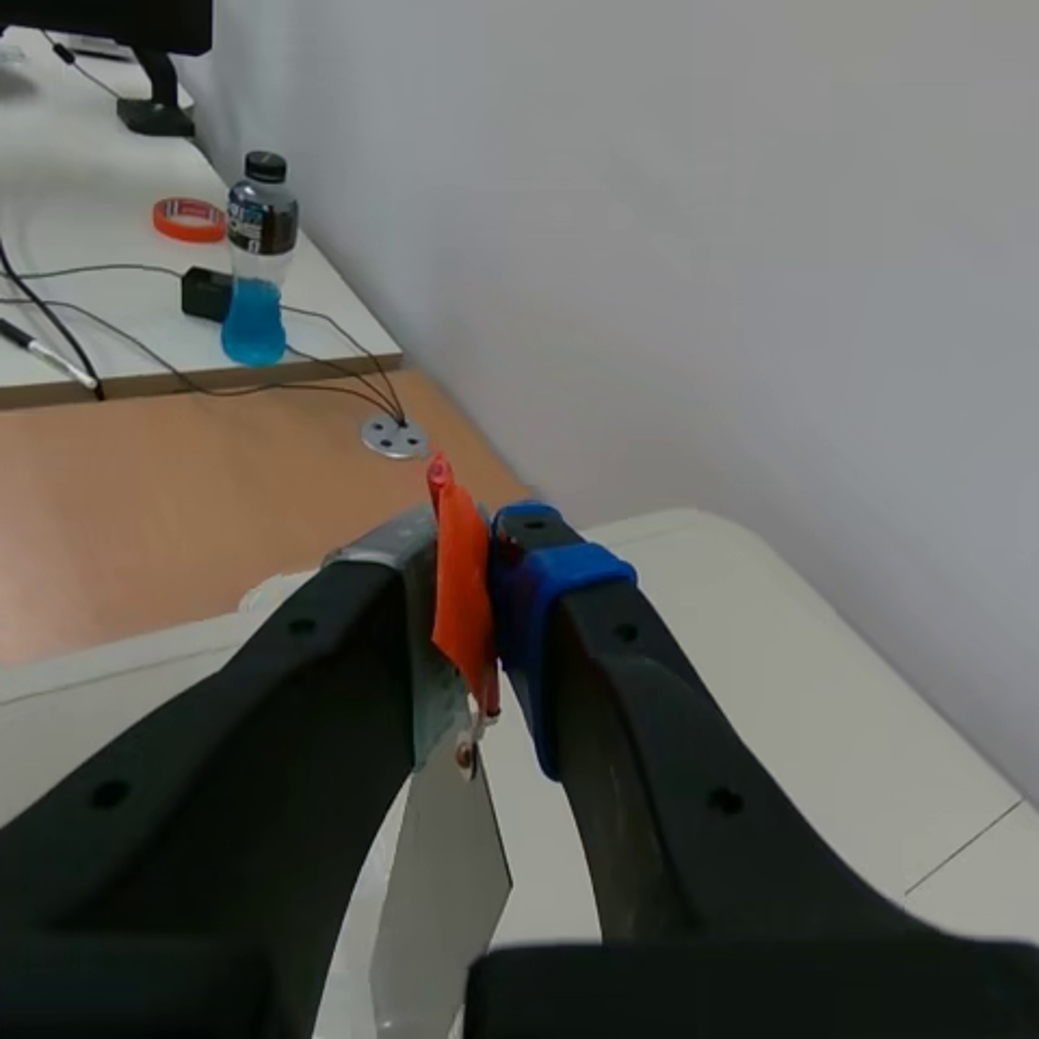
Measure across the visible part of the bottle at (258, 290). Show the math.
Real span ≈ 22.4 cm
Edge pixels: (255, 365), (266, 153)
Span in the image = √((266 - 255)² + (365 - 153)²) = 212 px
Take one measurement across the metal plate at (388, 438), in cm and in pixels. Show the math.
Real span ≈ 7.4 cm
Edge pixels: (362, 428), (428, 448)
Span in the image = √((428 - 362)² + (448 - 428)²) = 69 px
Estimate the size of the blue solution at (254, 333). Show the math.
Real span ≈ 9.1 cm
Edge pixels: (254, 280), (254, 364)
Span in the image = 364 - 280 = 84 px
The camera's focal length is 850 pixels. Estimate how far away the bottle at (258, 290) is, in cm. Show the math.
Distance = focal length · real span / span in the image = 850 · 22.4 / 212 = 89.8 cm
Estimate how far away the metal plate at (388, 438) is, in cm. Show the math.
Distance = focal length · real span / span in the image = 850 · 7.4 / 69 = 91.2 cm
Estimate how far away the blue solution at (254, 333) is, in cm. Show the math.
Distance = focal length · real span / span in the image = 850 · 9.1 / 84 = 92.1 cm
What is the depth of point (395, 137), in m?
0.973
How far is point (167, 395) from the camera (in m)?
0.860
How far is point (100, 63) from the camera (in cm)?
141.9
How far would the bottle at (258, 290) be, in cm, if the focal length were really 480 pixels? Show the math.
Distance = focal length · real span / span in the image = 480 · 22.4 / 212 = 50.7 cm
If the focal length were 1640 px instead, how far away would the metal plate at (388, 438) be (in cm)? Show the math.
Distance = focal length · real span / span in the image = 1640 · 7.4 / 69 = 175.9 cm
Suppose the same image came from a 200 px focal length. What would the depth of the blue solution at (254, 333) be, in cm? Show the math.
Distance = focal length · real span / span in the image = 200 · 9.1 / 84 = 21.7 cm
